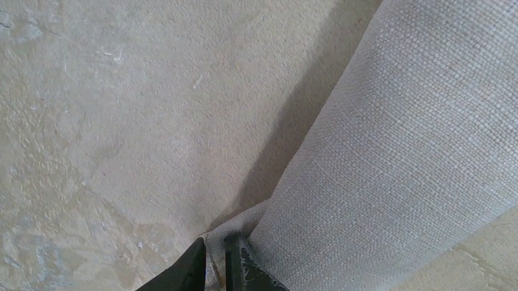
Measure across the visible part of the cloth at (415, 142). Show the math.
True span: about 6.8 cm
Opposite edges: (331, 94), (517, 201)
Span in the image = sqrt((517 - 331)^2 + (201 - 94)^2) = 215 px
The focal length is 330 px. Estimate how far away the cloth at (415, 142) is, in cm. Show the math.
Depth = focal length * true span / span in the image = 330 * 6.8 / 215 = 10.4 cm
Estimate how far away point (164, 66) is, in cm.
12.0
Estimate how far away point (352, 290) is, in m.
0.130
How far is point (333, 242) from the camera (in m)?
0.119
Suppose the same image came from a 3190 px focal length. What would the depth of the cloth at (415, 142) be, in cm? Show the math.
Depth = focal length * true span / span in the image = 3190 * 6.8 / 215 = 100.9 cm
